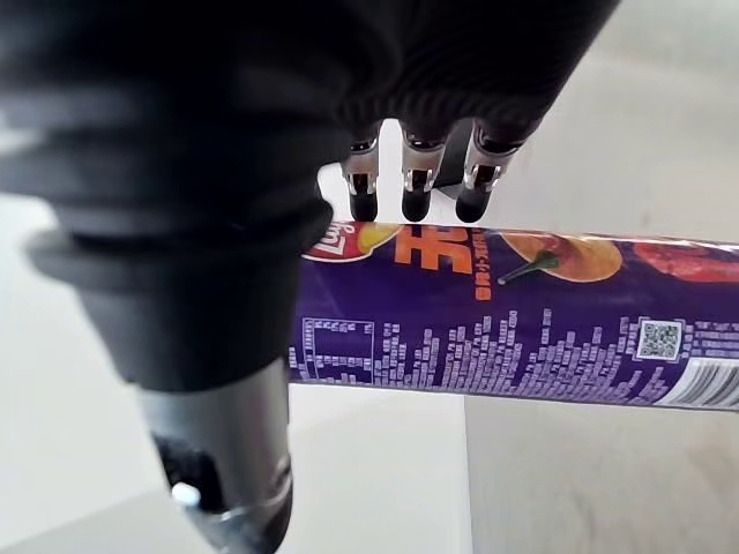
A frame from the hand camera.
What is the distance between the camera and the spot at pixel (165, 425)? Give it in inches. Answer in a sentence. The spot at pixel (165, 425) has a depth from the camera of 2.6 in.
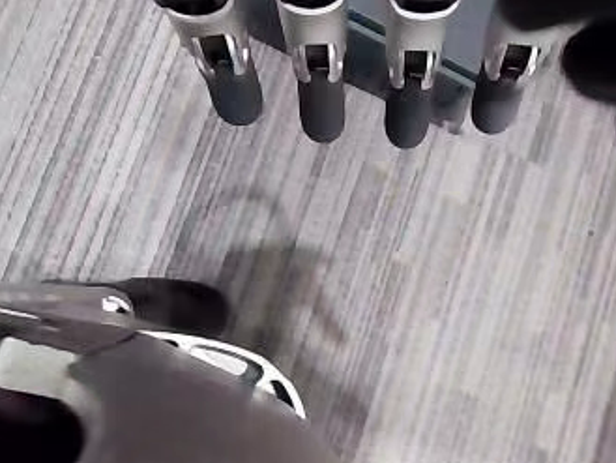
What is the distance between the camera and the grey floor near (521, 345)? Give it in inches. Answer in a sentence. The grey floor near (521, 345) has a depth from the camera of 23.7 in.
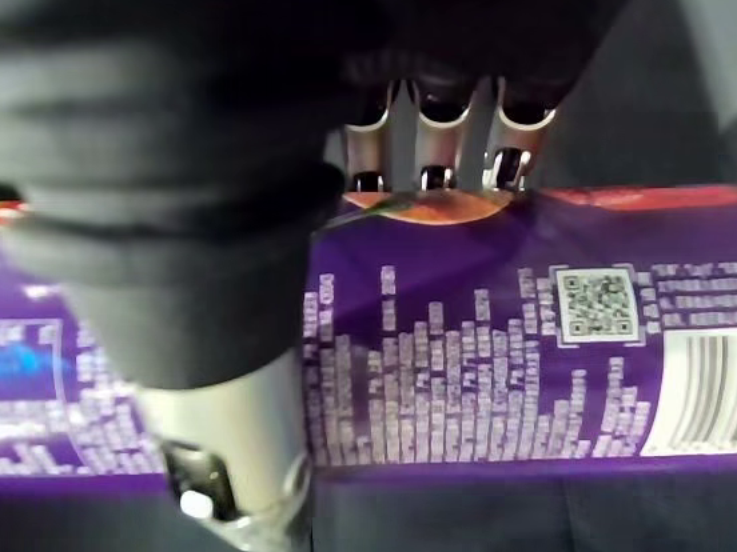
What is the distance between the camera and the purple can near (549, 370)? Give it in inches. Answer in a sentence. The purple can near (549, 370) has a depth from the camera of 3.2 in.
